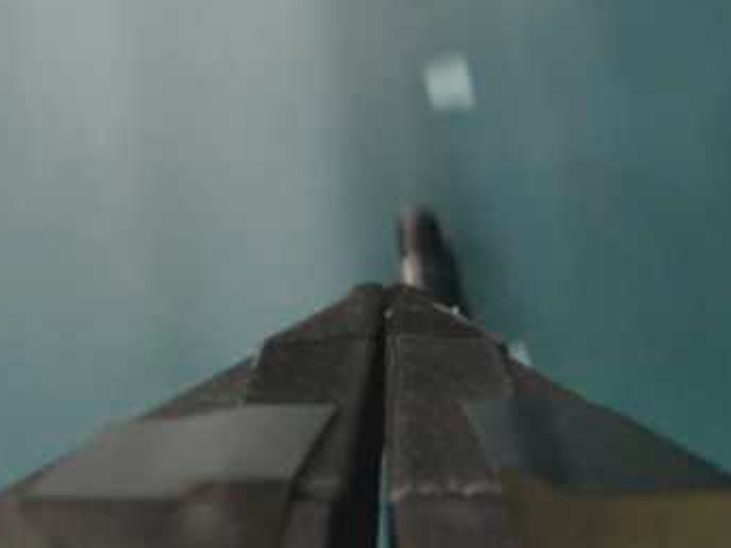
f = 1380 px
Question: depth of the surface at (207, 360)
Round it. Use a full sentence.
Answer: The z-distance from the camera to the surface at (207, 360) is 0.37 m.

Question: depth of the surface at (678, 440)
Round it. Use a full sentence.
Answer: The z-distance from the camera to the surface at (678, 440) is 0.34 m.

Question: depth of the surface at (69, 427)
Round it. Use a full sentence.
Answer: The z-distance from the camera to the surface at (69, 427) is 0.37 m.

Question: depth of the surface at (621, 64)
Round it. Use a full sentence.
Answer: The z-distance from the camera to the surface at (621, 64) is 0.38 m.

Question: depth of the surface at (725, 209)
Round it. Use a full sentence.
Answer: The z-distance from the camera to the surface at (725, 209) is 0.36 m.

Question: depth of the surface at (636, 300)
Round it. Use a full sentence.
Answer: The z-distance from the camera to the surface at (636, 300) is 0.35 m.

